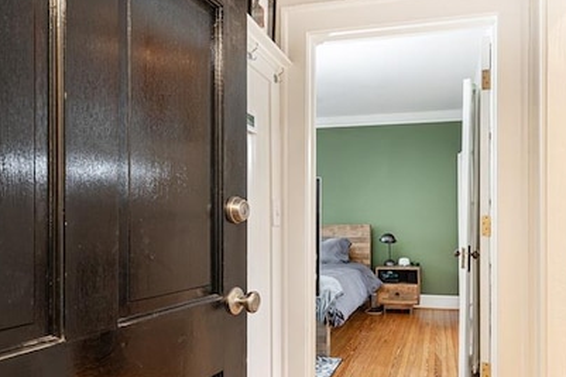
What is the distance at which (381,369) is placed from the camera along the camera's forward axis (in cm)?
353

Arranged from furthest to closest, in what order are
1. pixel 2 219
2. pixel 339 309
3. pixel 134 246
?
pixel 339 309, pixel 134 246, pixel 2 219

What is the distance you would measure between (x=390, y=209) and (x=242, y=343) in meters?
5.30

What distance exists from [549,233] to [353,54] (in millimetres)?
2554

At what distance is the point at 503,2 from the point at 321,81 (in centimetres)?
277

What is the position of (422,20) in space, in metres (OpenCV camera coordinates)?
(0.65, -0.77, 2.17)

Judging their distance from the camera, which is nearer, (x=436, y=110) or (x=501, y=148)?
(x=501, y=148)

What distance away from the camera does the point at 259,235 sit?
2.06 meters

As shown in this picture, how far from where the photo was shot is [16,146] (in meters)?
0.60

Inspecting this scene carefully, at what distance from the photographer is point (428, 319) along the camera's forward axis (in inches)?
208

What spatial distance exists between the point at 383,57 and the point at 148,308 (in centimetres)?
365

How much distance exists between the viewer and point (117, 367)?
0.74 metres

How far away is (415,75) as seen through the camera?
4.55 m

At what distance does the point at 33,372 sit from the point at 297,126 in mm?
1857

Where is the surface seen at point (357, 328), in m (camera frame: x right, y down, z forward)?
(0.81, 1.51, 4.92)

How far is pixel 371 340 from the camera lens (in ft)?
14.4

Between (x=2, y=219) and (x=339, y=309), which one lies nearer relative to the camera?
(x=2, y=219)

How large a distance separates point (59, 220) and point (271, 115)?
5.45ft

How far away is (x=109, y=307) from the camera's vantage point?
2.39 ft

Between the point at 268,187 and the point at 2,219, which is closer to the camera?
the point at 2,219

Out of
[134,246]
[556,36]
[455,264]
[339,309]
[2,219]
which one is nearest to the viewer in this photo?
[2,219]

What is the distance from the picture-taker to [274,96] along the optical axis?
227cm

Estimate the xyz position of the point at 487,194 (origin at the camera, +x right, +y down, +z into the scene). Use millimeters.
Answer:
(1019, 29, 2262)
